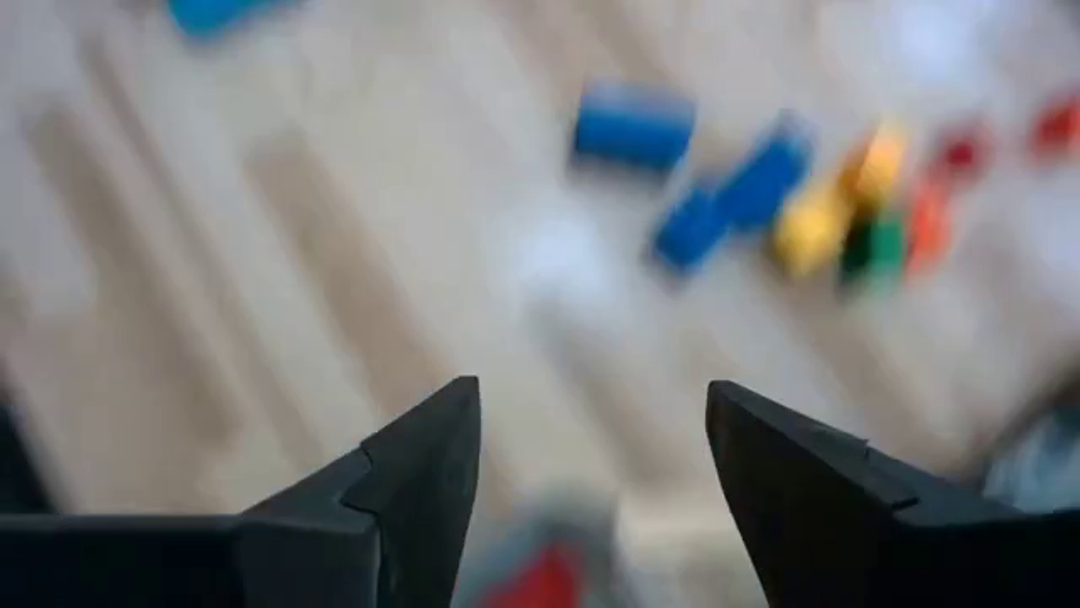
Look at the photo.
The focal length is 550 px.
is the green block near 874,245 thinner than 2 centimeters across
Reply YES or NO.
NO.
